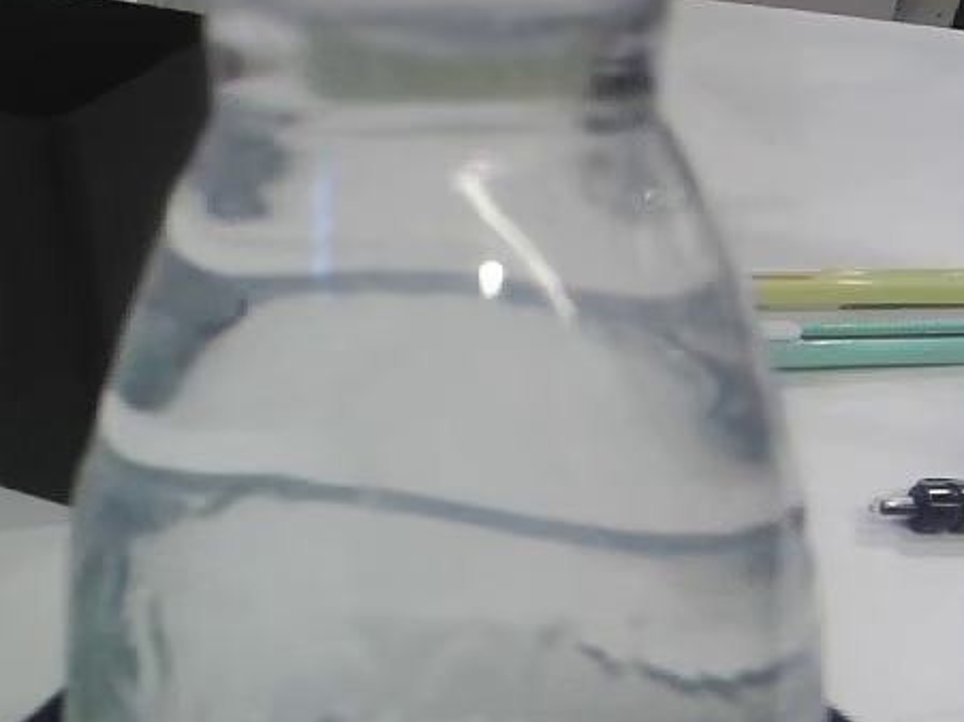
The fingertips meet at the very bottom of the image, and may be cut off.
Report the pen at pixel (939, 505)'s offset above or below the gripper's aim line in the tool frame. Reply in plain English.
In the gripper's frame, the vertical correction needed to align with the pen at pixel (939, 505) is 41 millimeters down.
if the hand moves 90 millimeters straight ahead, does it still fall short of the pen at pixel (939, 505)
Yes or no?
Yes.
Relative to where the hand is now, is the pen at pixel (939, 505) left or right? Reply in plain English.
The pen at pixel (939, 505) lies to the gripper's right.
